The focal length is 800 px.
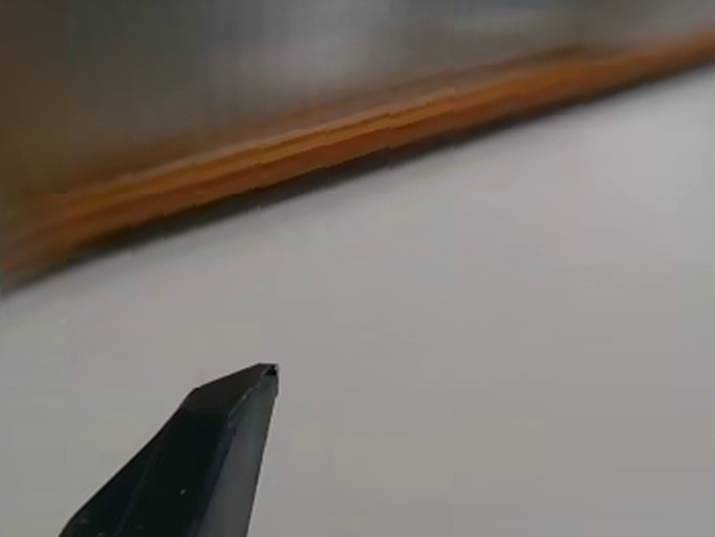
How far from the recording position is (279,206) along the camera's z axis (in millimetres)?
268

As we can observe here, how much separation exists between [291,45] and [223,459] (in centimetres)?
19.5

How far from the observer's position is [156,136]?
245 mm

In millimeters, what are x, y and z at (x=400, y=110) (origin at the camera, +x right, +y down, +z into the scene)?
(16, -56, 292)

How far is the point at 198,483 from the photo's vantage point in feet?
0.252

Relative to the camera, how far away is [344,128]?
0.280 m

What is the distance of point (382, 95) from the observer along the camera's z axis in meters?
0.286

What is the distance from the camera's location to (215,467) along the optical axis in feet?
0.261

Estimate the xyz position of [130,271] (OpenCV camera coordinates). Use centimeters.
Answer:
(-6.4, 0.2, 23.5)

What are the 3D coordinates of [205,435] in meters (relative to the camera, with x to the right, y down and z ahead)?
(-0.016, 0.018, 0.084)

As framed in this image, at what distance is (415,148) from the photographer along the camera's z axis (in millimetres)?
299

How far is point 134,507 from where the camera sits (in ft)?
0.243

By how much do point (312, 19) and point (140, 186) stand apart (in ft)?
0.240

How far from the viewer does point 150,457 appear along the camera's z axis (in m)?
0.081
